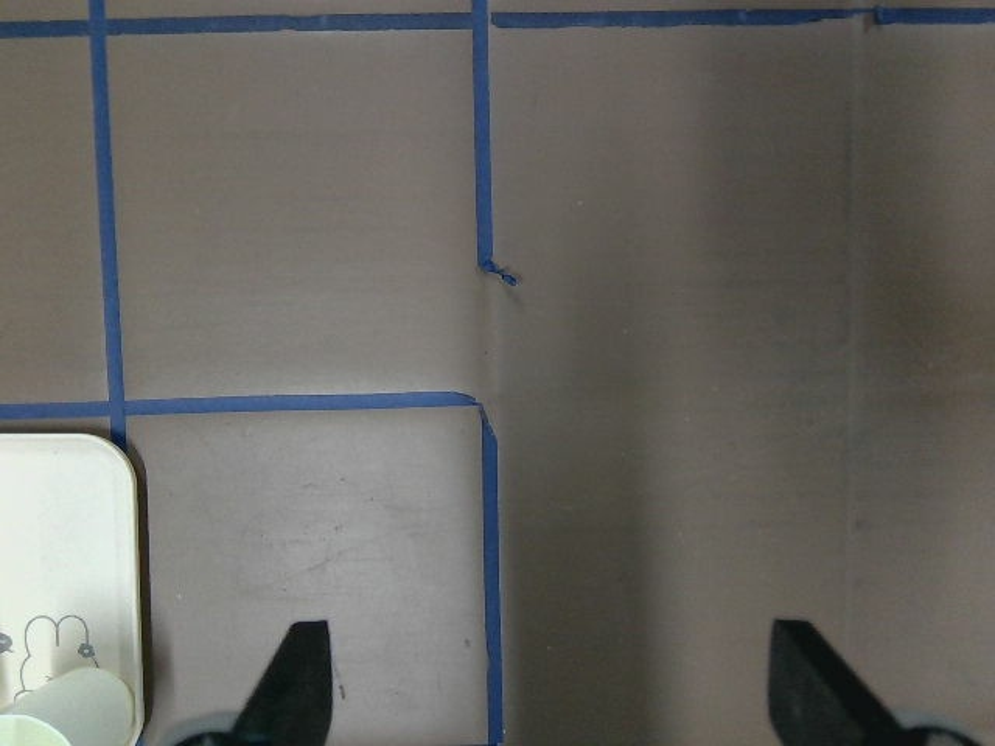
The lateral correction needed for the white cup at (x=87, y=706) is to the left.
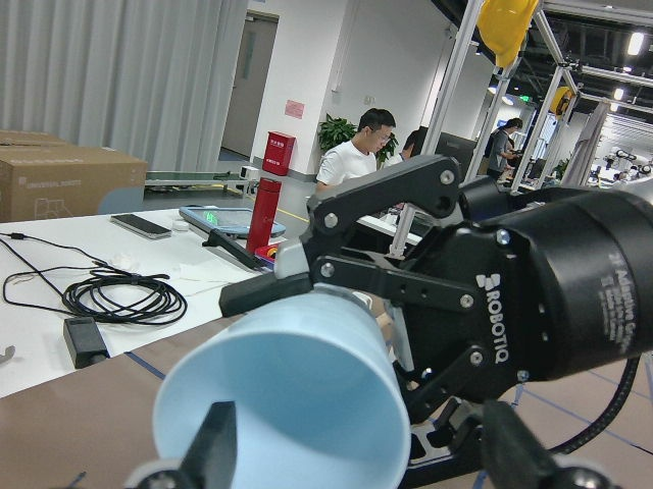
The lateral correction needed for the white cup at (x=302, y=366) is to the left.
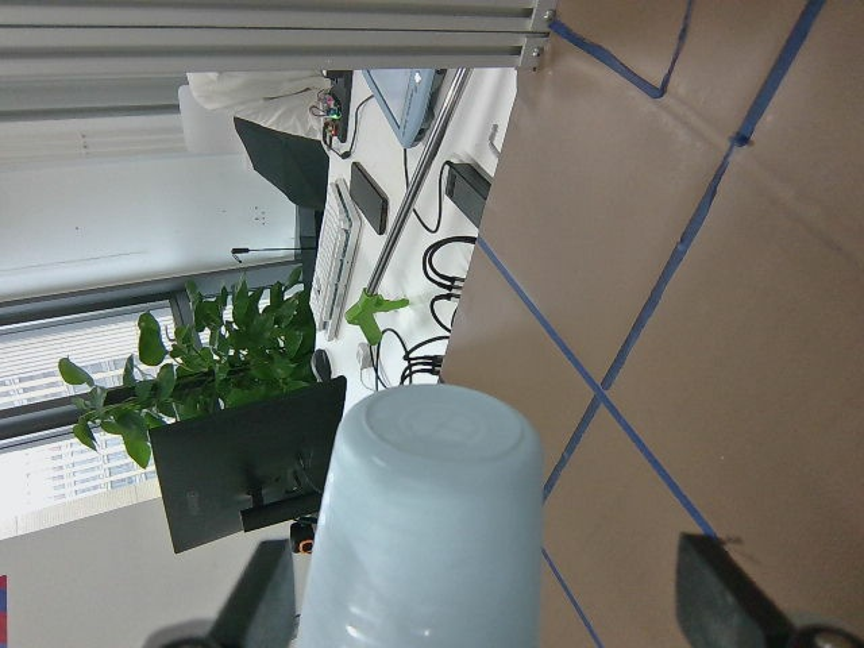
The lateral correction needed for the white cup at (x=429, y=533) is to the left.
